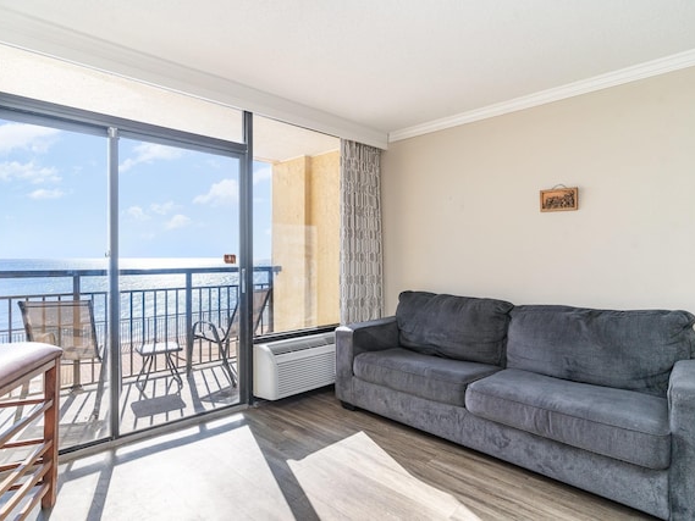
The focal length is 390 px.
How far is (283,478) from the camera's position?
2.21 meters

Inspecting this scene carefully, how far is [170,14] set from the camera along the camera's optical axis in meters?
2.07

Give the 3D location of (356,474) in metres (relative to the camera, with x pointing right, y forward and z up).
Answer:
(0.05, 2.28, -1.24)

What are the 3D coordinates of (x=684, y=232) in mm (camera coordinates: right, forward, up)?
(2190, 2605, 183)

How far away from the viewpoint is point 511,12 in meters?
2.12

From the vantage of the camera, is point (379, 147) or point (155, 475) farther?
point (379, 147)

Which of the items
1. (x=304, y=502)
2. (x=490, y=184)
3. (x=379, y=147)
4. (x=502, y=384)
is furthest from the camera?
(x=379, y=147)

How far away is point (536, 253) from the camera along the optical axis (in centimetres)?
323

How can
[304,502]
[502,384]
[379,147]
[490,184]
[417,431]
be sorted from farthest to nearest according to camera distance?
1. [379,147]
2. [490,184]
3. [417,431]
4. [502,384]
5. [304,502]

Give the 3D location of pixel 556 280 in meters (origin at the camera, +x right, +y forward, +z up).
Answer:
(1.65, 3.14, -0.15)

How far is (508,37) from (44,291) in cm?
322

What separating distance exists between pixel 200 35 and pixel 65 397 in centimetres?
246

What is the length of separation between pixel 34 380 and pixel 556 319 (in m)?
3.43

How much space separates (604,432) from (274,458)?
1.83 meters

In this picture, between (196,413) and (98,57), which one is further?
(196,413)

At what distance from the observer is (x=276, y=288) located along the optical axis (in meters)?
3.63

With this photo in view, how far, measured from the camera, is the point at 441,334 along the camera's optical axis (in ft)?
10.7

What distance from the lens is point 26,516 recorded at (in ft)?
5.76

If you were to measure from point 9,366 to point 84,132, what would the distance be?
162cm

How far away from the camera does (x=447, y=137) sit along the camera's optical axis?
12.4 ft

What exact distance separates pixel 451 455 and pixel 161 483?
5.72 ft

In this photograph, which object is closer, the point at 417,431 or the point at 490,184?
the point at 417,431

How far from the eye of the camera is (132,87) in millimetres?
2669
